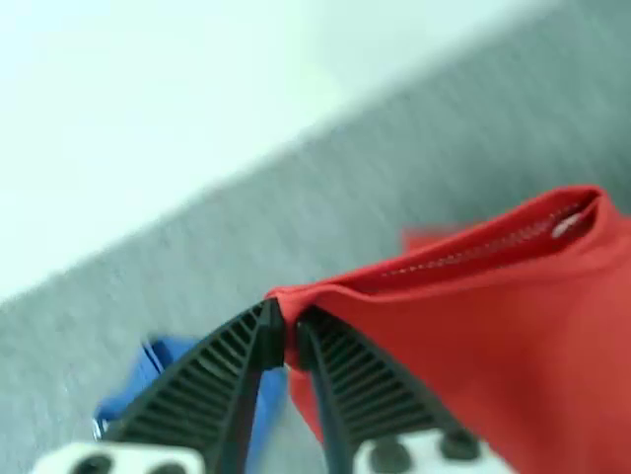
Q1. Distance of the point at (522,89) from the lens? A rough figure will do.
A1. 35 cm

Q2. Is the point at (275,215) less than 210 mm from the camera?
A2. no

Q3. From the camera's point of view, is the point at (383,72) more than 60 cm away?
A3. no

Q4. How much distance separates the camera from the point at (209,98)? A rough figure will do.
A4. 35 cm

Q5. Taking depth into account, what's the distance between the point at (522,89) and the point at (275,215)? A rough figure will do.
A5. 22 cm

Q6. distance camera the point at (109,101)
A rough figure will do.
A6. 32 cm

